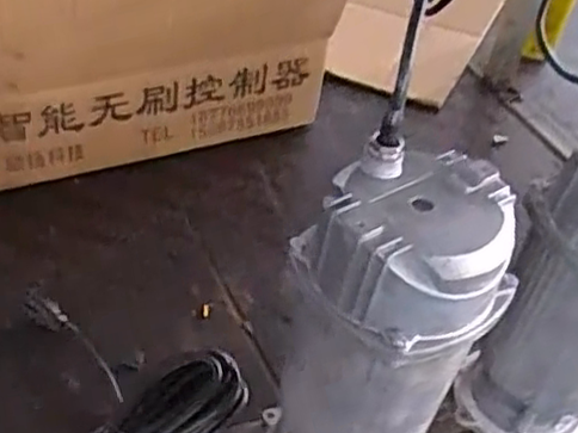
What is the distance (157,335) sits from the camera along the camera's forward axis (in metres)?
0.82

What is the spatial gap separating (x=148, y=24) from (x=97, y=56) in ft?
0.21

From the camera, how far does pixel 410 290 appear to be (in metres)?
0.49

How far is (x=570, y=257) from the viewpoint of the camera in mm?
606

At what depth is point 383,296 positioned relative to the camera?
0.49 metres

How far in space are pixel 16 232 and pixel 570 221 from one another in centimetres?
57.9

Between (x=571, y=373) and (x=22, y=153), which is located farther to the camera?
(x=22, y=153)

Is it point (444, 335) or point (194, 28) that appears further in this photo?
point (194, 28)

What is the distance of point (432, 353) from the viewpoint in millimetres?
512

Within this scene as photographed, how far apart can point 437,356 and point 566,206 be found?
16.2 centimetres

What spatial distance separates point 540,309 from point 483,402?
139 mm

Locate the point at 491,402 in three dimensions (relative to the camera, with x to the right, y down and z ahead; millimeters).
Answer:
(180, 169, 729)

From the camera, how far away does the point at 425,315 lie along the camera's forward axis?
50.0cm

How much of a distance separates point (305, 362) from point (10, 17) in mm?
443

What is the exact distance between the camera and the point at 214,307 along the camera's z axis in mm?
833

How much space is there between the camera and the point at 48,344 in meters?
0.78

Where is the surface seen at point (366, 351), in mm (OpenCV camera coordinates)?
(49, 88, 519)

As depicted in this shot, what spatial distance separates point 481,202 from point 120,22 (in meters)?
0.47

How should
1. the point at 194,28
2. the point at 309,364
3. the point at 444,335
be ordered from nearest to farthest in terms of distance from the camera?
the point at 444,335 → the point at 309,364 → the point at 194,28

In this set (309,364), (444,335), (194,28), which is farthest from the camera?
(194,28)

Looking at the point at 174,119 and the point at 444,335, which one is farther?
the point at 174,119

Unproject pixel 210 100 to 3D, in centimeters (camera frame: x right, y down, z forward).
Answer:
(-9.8, -13.9, 99.1)

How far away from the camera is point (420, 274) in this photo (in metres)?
0.48
